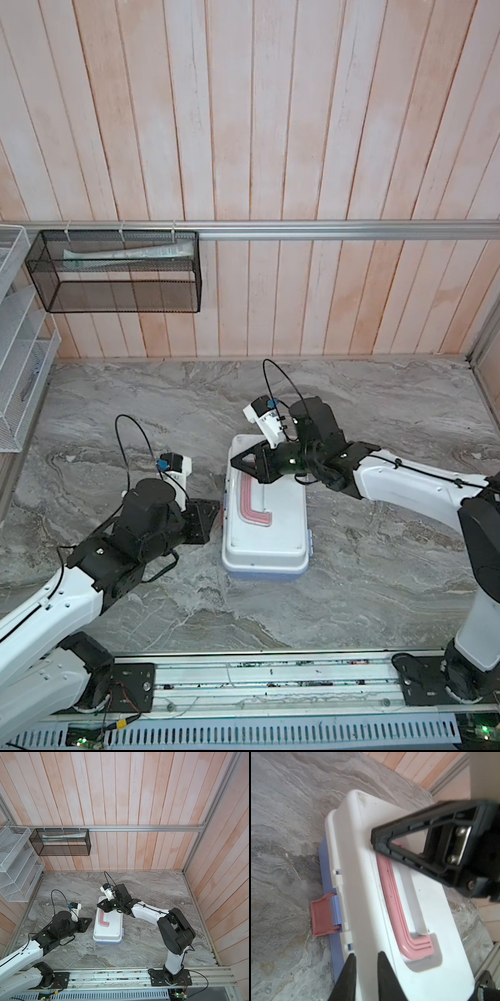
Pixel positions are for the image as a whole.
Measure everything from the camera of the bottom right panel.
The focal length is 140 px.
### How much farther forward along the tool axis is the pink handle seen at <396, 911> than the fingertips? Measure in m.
0.046 meters

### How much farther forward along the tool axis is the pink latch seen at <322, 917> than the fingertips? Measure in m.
0.087 meters

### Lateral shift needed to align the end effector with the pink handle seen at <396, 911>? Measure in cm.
2.9 centimeters to the right

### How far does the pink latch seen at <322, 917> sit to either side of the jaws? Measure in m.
0.058 meters to the left

